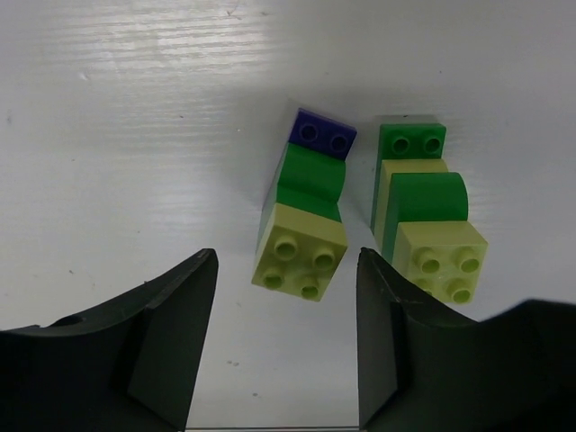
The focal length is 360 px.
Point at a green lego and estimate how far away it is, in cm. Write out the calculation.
Location: (430, 197)
Opposite edges: (386, 217), (466, 217)
Size in pixels = 466 - 386 = 80 px
Actual size ≈ 3.5 cm
Distance = focal length × actual size / size in pixels = 360 × 3.5 / 80 = 15.8 cm
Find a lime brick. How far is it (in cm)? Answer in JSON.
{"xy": [438, 256], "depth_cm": 14.2}
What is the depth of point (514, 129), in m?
0.184
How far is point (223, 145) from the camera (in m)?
0.189
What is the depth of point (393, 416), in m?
0.078
